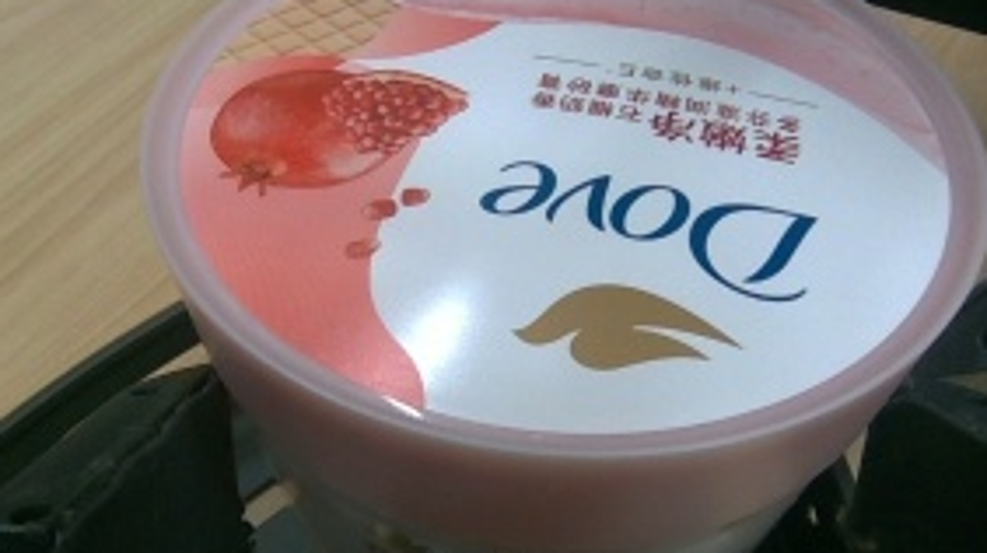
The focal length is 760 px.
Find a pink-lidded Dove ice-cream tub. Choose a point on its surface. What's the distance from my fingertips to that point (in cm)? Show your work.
Where the fingertips would meet: pixel (541, 433), depth ≈ 11.4 cm
Pink-lidded Dove ice-cream tub: pixel (572, 232), depth ≈ 6.9 cm
Forward = object depth − fingertip depth = 6.9 − 11.4 = -4.5 cm
Right of the fingertips ≈ -0.1 cm
Down from the fingertips ≈ -2.1 cm
Total distance = √(forward² + right² + down²) = √((-4.5)² + (-0.1)² + (-2.1)²) = 5.0 cm
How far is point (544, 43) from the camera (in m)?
0.09
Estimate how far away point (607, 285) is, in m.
0.07
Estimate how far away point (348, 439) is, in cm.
6.4
